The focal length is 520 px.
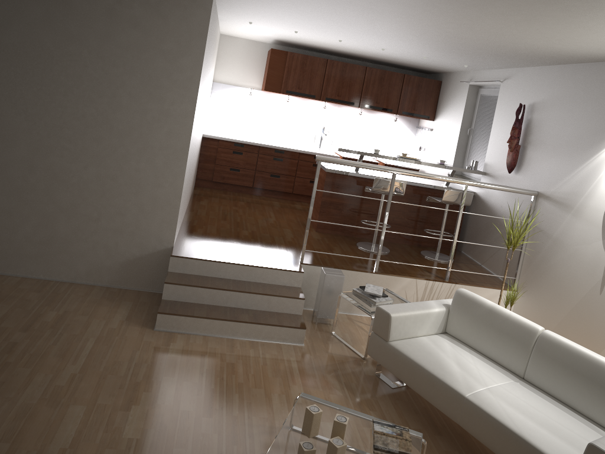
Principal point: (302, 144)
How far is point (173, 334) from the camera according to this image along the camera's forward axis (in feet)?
13.3

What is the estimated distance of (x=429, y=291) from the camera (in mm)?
5204

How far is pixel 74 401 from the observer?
10.0 feet

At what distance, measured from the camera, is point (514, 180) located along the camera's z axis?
5715 millimetres

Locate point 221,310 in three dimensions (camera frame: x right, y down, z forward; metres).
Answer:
(-0.67, 1.39, 4.31)

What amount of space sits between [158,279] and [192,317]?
830mm

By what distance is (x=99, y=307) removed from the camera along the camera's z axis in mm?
4310

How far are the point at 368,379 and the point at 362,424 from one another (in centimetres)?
104

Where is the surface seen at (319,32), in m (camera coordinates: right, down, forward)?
(0.20, -1.30, 6.05)

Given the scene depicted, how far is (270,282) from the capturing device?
4698mm

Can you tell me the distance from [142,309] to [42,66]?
2.26 meters

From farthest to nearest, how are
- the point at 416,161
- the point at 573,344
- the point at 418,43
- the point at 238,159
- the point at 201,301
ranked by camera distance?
the point at 238,159, the point at 416,161, the point at 418,43, the point at 201,301, the point at 573,344

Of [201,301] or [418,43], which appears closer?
[201,301]

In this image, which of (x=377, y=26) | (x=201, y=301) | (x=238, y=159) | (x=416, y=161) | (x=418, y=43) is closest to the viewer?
(x=201, y=301)

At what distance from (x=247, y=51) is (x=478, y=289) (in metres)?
4.98

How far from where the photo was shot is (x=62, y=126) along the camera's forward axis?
4542 mm

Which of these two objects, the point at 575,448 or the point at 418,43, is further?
the point at 418,43

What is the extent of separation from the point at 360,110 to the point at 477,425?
234 inches

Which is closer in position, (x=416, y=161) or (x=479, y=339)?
(x=479, y=339)

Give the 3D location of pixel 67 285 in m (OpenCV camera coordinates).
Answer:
(-2.10, 1.26, 4.62)

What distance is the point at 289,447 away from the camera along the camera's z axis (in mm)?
2615

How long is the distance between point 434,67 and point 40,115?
17.3ft

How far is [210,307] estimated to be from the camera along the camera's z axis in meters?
4.34
